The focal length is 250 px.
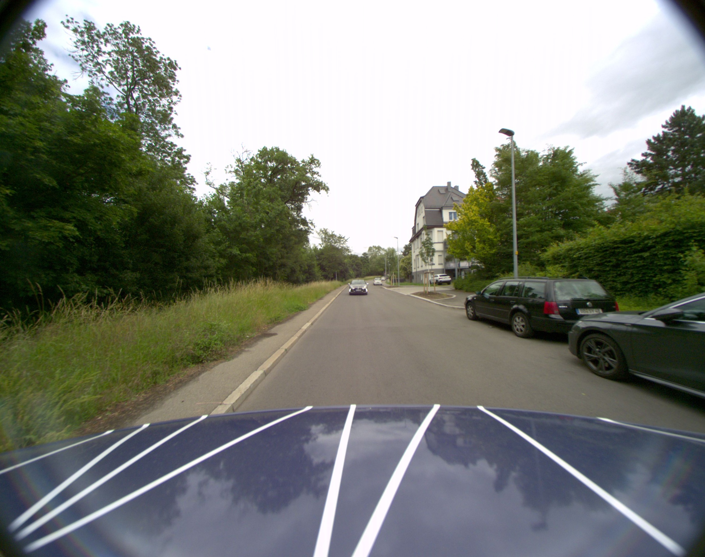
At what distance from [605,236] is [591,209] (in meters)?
11.4

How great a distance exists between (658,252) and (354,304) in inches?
472

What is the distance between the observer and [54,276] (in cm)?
802

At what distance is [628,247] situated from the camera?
7.39m

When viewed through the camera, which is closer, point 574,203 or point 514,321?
point 514,321

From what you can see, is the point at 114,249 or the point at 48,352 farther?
the point at 114,249

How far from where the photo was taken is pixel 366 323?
8.86 meters

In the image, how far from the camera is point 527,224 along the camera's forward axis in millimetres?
16044

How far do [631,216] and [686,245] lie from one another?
14.8 metres

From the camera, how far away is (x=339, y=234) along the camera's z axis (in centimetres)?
6247

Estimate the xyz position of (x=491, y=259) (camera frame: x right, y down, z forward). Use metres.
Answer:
(10.25, -1.65, 18.39)

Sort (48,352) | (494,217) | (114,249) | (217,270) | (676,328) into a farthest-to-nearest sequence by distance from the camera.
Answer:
(494,217)
(217,270)
(114,249)
(48,352)
(676,328)

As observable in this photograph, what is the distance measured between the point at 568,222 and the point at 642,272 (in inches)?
454

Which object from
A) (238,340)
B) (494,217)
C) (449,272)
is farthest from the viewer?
(449,272)

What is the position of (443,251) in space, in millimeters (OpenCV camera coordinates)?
(13945, -4580, 38509)

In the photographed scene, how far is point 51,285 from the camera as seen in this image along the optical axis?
314 inches

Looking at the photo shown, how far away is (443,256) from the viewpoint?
127 ft

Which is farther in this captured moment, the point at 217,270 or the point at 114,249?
the point at 217,270

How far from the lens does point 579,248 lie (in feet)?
30.2

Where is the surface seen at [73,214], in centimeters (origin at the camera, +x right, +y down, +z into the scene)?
(-844, -200, 744)

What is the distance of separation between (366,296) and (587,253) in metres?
14.3

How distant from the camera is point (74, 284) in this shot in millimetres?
8441

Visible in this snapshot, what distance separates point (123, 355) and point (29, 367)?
3.20 ft
